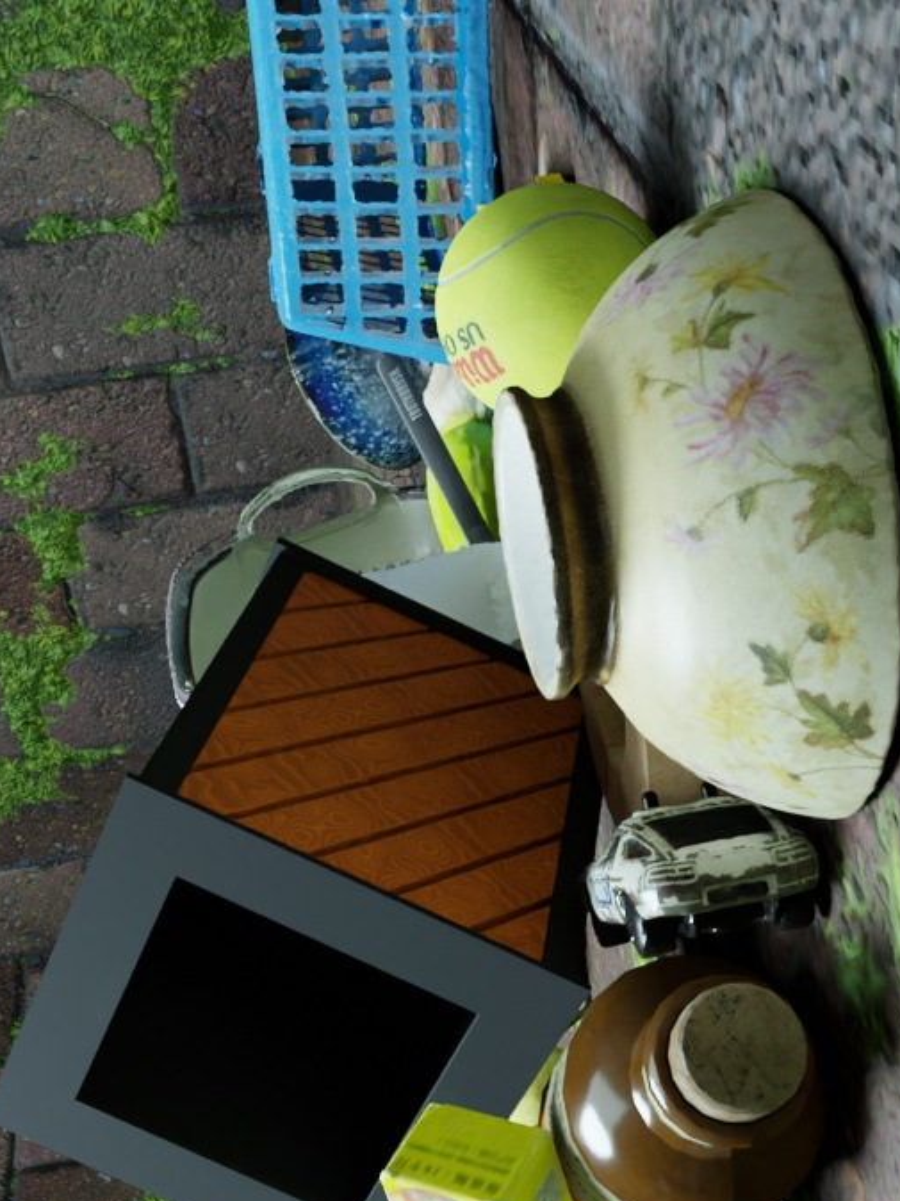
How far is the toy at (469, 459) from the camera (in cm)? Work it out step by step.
Edge pixels: (448, 364), (460, 549)
Actual span: about 8.7 cm
Span in the image = sqrt((460 - 448)^2 + (549 - 364)^2) = 185 px
Focal length: about 1640 px
Distance from the camera = focal length * actual span / span in the image = 1640 * 8.7 / 185 = 77.1 cm
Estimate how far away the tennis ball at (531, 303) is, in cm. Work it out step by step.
Edge pixels: (605, 192), (473, 396)
Actual span: about 6.6 cm
Span in the image = sqrt((605 - 473)^2 + (396 - 192)^2) = 243 px
Distance from the camera = focal length * actual span / span in the image = 1640 * 6.6 / 243 = 44.5 cm
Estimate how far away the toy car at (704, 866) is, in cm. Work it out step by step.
Edge pixels: (586, 877), (822, 877)
Actual span: about 6.2 cm
Span in the image = 822 - 586 = 236 px
Distance from the camera = focal length * actual span / span in the image = 1640 * 6.2 / 236 = 43.1 cm
